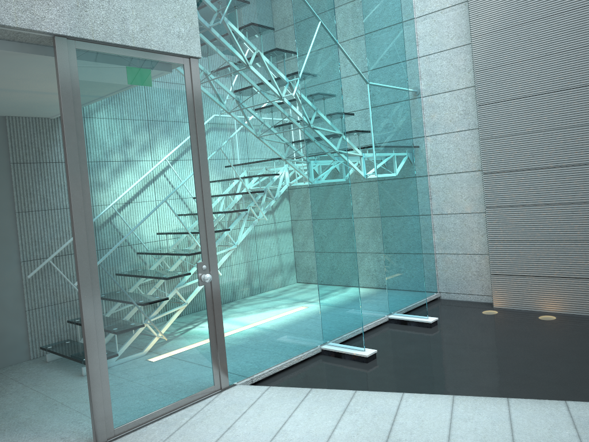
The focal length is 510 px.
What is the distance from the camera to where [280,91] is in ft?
12.0

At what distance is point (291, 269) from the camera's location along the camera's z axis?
3662 millimetres

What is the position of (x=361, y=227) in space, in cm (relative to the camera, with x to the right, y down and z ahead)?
(57, 21, 432)

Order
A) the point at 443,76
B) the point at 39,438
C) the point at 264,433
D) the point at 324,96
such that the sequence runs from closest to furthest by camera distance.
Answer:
the point at 264,433 → the point at 39,438 → the point at 324,96 → the point at 443,76

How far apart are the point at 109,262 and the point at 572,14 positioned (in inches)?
156

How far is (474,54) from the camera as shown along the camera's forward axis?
15.2 feet

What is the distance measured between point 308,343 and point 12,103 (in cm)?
278

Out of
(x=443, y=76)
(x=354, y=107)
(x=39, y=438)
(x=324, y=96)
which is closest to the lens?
(x=39, y=438)

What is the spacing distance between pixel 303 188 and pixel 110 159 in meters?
1.53

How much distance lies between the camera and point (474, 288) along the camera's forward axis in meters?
5.01

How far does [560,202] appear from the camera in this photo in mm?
4256

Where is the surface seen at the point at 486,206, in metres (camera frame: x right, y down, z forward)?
(1.76, 0.03, 4.68)

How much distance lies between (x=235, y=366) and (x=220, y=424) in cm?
58

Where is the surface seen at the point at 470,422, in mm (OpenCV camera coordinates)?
(845, 1048, 2443)

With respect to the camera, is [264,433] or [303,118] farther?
[303,118]

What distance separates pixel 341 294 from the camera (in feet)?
12.2

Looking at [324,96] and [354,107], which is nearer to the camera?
[324,96]

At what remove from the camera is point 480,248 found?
4938mm

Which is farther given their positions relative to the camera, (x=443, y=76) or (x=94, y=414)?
(x=443, y=76)

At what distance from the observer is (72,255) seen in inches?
176

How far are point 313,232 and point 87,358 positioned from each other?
185 centimetres

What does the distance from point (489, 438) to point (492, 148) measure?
2.94 m

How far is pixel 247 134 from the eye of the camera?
341 cm
